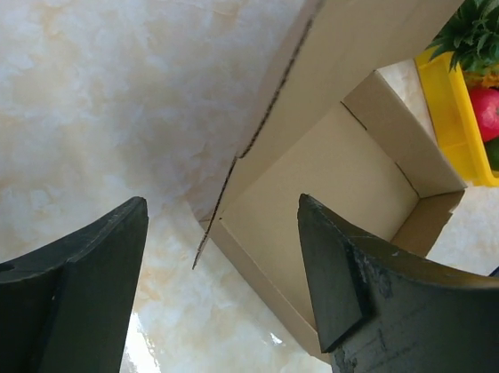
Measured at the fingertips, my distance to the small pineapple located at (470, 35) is 16.9 in.
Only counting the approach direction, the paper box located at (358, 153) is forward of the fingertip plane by 8.4 in.
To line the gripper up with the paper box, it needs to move 6.9 in right.
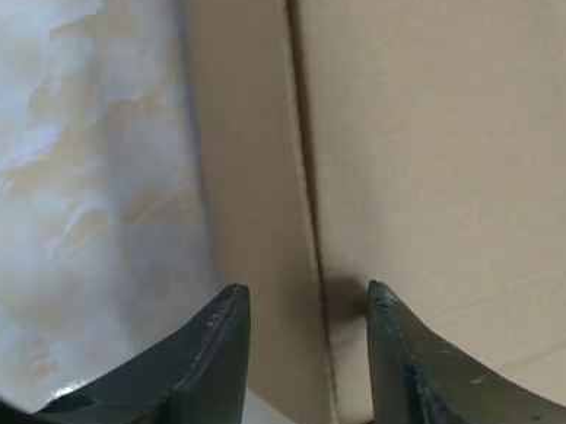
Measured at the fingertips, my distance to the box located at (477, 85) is 3.3 in.
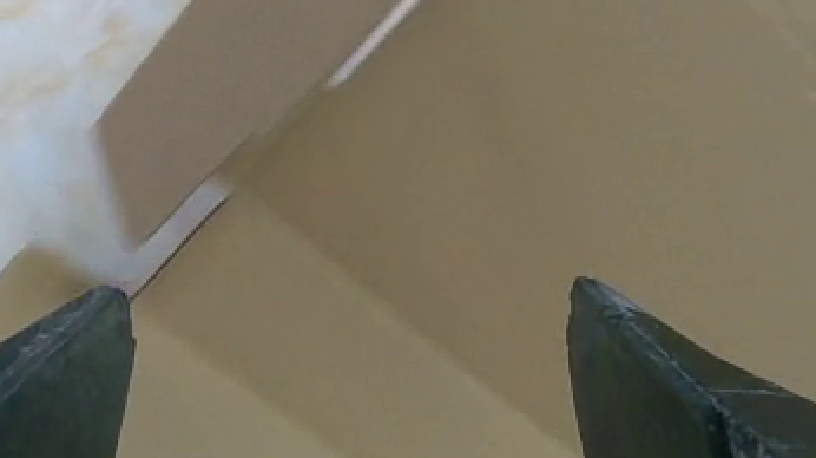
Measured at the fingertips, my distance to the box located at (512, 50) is 7.5 in.
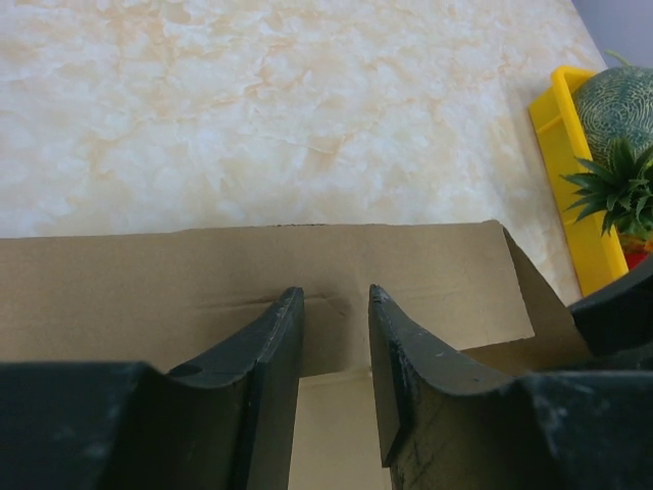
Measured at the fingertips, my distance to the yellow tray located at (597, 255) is 16.1 in.
